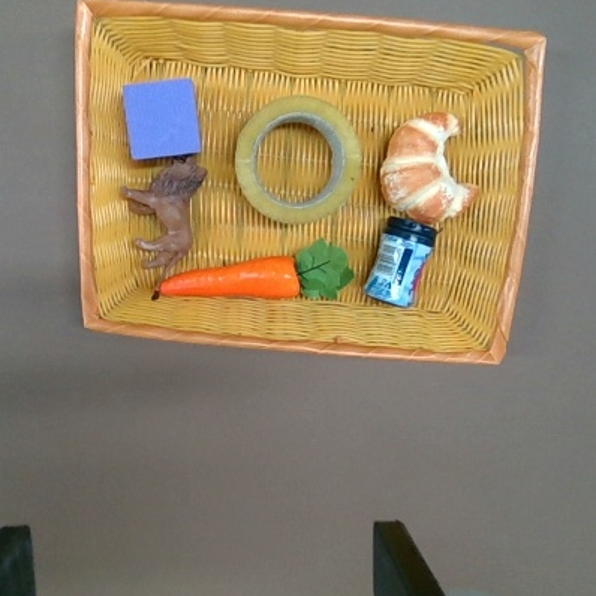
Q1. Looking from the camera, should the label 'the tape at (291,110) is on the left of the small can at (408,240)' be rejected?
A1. no

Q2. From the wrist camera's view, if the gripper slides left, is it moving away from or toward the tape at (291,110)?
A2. away from

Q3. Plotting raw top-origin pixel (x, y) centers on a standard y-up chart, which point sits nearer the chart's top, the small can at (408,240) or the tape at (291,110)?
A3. the small can

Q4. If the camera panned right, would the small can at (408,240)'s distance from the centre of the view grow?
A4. no

